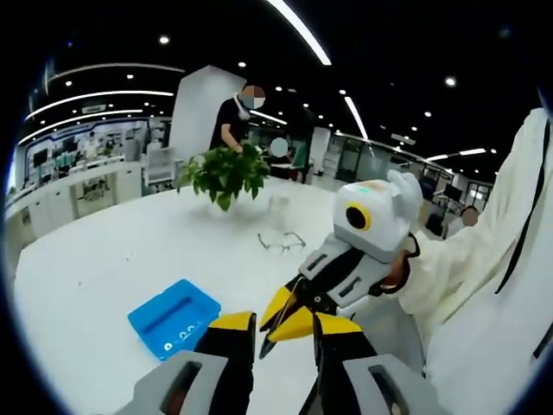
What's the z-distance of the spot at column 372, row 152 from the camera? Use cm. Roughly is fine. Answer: 480
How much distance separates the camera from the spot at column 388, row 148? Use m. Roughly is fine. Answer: 4.62
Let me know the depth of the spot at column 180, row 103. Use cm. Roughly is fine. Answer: 245
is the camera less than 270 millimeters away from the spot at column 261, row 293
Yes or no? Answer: No
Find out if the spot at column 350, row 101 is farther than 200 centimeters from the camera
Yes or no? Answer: Yes
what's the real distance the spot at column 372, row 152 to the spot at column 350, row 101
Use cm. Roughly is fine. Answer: 181
